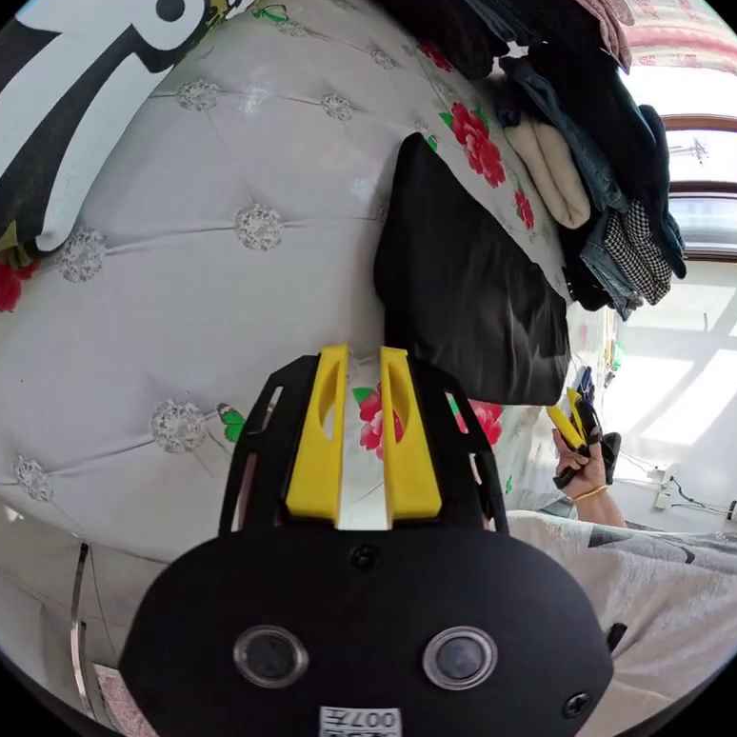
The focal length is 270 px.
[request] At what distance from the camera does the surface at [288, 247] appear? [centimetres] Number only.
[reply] 16.6
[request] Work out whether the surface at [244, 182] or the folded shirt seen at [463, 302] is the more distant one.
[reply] folded shirt seen at [463, 302]
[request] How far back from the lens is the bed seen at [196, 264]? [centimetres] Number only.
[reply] 13.3
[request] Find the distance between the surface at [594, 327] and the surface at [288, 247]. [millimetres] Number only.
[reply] 1293
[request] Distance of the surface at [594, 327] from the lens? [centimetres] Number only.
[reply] 91.3
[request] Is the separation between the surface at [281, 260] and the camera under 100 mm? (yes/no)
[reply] no
